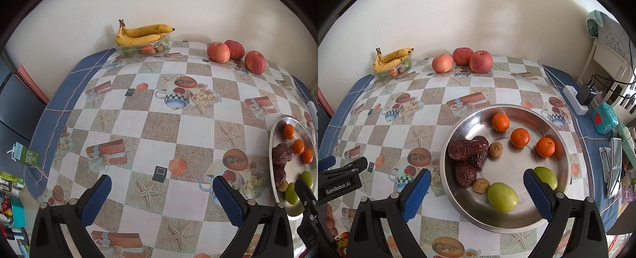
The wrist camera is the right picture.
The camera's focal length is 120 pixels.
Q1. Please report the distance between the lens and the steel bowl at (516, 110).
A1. About 23.1 cm

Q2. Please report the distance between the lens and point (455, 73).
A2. About 34.2 cm

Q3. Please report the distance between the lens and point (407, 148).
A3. About 21.5 cm

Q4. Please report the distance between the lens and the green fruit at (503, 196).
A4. About 14.3 cm

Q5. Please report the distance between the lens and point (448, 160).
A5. About 18.1 cm

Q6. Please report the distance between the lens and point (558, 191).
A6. About 15.7 cm

